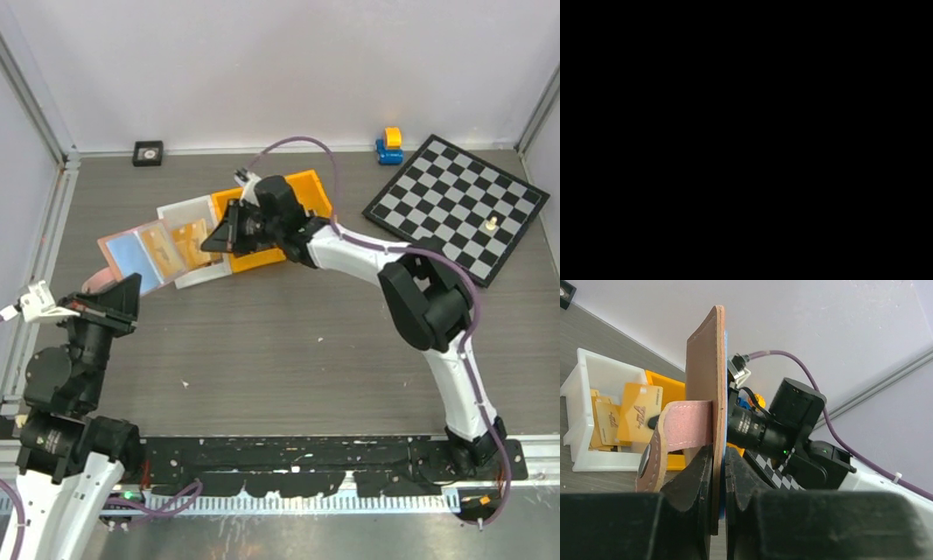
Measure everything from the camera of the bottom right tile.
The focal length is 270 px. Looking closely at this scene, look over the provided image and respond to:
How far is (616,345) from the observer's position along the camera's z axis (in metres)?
0.571

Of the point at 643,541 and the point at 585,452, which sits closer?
the point at 643,541

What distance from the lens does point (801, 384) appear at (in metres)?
0.382

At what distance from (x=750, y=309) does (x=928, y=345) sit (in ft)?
2.064

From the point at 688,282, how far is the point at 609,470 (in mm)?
455

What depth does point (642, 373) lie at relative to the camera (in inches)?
18.21

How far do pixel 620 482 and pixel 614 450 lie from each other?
0.174 ft

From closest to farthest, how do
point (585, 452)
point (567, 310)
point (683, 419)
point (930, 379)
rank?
1. point (683, 419)
2. point (585, 452)
3. point (567, 310)
4. point (930, 379)

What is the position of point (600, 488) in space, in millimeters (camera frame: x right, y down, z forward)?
(-215, 101, 370)

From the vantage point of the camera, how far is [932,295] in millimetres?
774

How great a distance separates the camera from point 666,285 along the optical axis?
1.924 feet

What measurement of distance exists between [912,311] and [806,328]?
0.312 m

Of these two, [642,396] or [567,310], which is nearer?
[642,396]

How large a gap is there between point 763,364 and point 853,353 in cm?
29.1

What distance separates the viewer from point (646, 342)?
2.185 ft

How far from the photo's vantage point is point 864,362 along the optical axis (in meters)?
0.914

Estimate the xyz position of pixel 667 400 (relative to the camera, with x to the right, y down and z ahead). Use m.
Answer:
(-0.170, -0.042, 0.554)

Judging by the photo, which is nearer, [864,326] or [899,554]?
[899,554]

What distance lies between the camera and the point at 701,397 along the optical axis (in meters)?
0.133

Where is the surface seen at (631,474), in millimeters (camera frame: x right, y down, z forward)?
(-190, 91, 425)

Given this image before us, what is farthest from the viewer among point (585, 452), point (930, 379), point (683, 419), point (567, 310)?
point (930, 379)

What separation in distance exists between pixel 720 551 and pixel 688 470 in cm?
44.1

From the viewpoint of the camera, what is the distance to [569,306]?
52.4cm
